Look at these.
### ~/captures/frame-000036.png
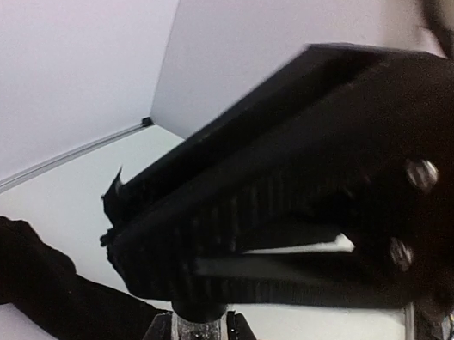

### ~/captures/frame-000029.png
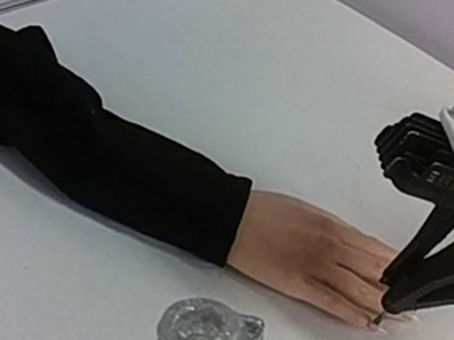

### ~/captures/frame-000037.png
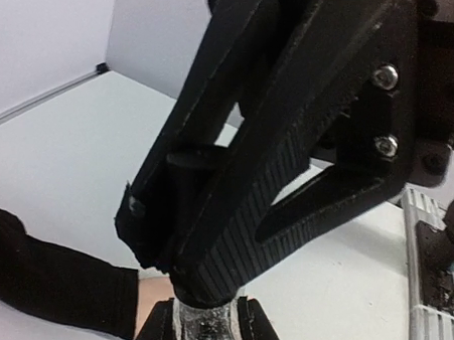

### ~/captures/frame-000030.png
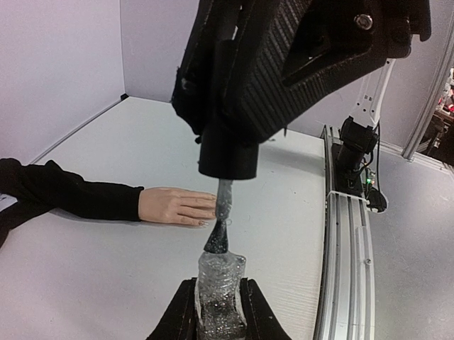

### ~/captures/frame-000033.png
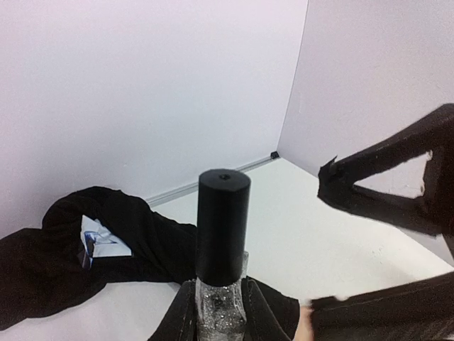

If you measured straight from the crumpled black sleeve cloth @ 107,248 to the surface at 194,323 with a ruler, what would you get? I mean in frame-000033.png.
0.338 meters
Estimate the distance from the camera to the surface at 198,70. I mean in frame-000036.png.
0.685 meters
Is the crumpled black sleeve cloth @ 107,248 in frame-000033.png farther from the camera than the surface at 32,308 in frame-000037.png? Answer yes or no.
yes
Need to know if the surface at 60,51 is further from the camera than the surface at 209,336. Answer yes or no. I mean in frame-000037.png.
yes
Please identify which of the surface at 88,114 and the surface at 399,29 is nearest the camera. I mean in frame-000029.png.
the surface at 88,114
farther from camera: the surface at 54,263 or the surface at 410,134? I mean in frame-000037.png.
the surface at 54,263
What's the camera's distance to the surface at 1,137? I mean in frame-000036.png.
0.387 meters
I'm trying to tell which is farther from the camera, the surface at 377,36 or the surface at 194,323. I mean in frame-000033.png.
the surface at 377,36
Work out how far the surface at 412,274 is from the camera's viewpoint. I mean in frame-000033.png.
0.391 meters
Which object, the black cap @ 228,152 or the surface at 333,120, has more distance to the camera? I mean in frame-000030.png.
the surface at 333,120
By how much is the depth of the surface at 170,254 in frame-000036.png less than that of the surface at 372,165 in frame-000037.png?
0.030 meters
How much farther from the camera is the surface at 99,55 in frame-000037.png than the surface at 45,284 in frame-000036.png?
0.500 meters
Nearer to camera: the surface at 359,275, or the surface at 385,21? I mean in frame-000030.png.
the surface at 385,21
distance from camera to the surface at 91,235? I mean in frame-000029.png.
0.369 meters
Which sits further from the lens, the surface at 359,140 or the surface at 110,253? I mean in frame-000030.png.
the surface at 359,140
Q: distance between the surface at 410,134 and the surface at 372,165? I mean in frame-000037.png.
0.015 meters
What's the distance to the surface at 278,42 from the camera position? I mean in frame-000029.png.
0.614 meters
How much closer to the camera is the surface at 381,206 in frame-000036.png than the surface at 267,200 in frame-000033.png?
0.517 meters
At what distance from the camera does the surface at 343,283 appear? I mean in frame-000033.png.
0.381 meters
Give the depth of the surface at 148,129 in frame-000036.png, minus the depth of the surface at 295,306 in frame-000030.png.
0.406 meters
